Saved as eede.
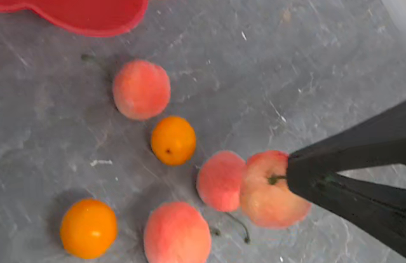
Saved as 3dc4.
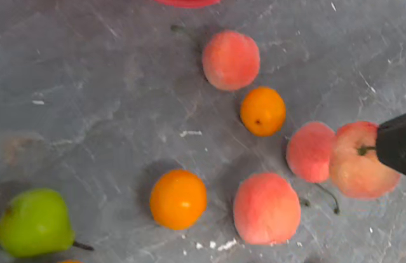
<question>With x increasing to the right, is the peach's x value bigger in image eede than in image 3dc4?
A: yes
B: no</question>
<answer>B: no</answer>
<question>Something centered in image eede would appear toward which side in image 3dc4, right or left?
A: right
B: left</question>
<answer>A: right</answer>
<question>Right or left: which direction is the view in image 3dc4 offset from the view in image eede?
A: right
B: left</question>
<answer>B: left</answer>
